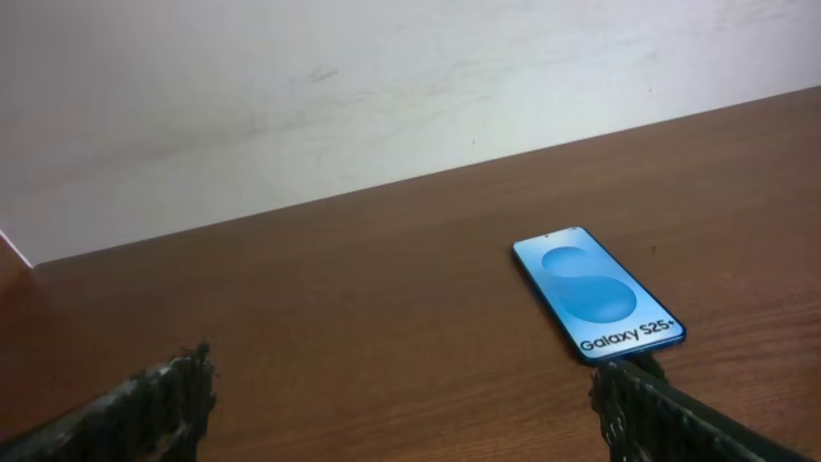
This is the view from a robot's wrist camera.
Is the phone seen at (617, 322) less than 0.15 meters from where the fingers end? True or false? False
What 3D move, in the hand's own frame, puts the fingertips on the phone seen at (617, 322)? Right: 0.152 meters, down: 0.122 meters, forward: 0.174 meters
